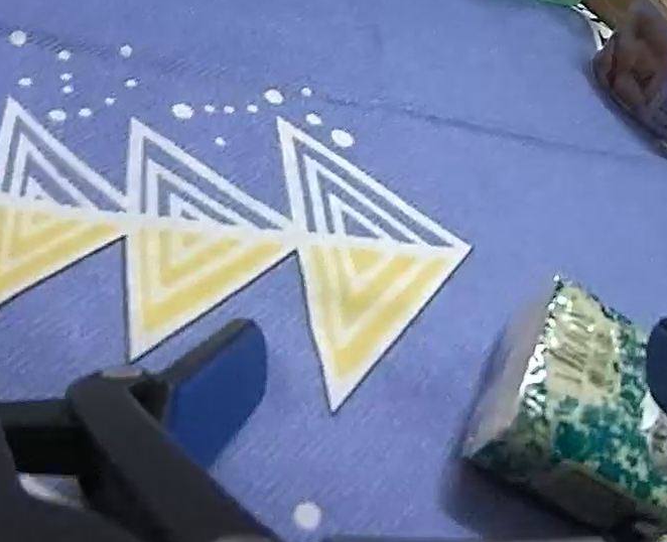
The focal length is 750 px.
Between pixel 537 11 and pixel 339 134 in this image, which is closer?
pixel 339 134

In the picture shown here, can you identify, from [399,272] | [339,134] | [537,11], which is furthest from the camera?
[537,11]

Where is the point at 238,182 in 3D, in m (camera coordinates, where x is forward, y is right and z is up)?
(0.205, -0.026, 0.024)

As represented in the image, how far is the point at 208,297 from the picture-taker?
0.582 ft

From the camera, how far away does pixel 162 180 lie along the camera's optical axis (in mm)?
195

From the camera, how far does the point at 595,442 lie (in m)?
0.162

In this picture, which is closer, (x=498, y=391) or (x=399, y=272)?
(x=498, y=391)

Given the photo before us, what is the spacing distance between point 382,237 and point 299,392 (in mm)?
60

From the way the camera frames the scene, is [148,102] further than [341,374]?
Yes

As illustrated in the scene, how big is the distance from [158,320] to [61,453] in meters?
0.070

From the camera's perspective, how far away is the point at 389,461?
0.550 ft

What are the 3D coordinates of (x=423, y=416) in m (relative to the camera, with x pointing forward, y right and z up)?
(0.180, 0.021, -0.036)

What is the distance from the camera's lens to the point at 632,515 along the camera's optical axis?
0.161 m

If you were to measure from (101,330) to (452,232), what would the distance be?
0.369ft

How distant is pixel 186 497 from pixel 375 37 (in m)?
0.238

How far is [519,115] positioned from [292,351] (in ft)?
0.517

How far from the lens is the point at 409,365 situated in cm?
18.8

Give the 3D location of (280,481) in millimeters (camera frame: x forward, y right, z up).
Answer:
(155, -12, -45)

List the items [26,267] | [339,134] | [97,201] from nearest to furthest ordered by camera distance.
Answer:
1. [26,267]
2. [97,201]
3. [339,134]

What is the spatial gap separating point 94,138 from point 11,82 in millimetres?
31

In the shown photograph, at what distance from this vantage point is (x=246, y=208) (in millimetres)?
201

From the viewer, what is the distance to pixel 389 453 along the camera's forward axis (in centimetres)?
16.9

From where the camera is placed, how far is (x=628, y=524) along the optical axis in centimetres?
16.1
